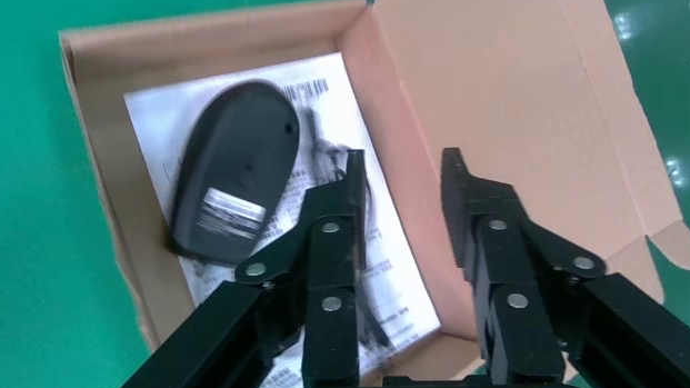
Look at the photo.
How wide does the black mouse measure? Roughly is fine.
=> about 6 cm
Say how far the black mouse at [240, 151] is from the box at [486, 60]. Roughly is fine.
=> about 19 cm
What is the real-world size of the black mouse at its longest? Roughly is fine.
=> about 10 cm
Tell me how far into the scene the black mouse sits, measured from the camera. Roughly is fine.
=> about 26 cm
